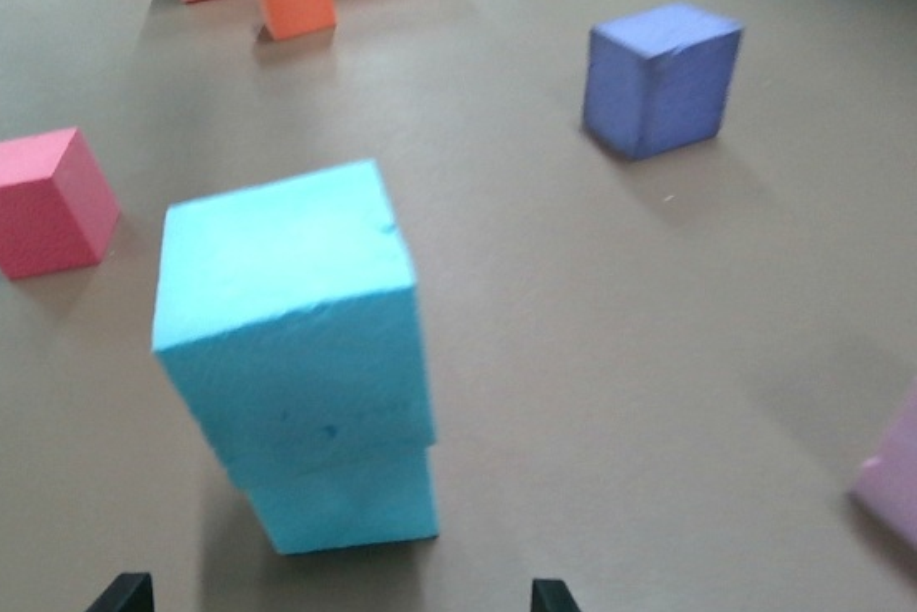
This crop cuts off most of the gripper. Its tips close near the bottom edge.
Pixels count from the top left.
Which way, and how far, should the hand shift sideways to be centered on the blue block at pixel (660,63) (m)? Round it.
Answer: 0.16 right
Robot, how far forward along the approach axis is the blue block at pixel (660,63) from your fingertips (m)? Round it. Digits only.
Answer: 0.20
